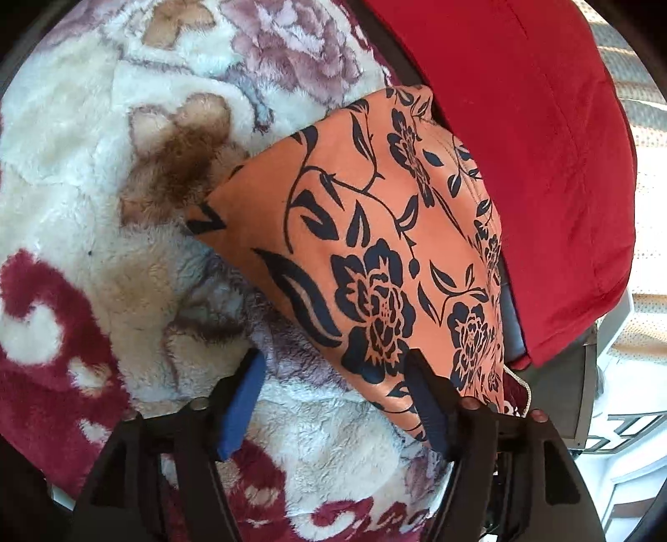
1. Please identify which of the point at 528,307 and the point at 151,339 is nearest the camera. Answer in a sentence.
The point at 151,339 is closest.
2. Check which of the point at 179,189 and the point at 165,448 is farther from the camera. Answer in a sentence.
The farther one is the point at 179,189.
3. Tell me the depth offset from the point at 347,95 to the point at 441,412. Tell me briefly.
Around -3.2 inches, I think.
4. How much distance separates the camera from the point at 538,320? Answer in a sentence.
That's 18.0 inches.
